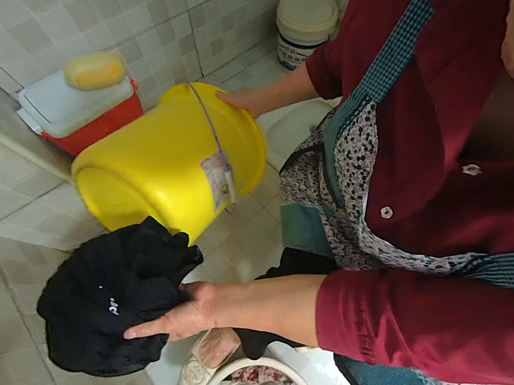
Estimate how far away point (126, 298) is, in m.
0.275
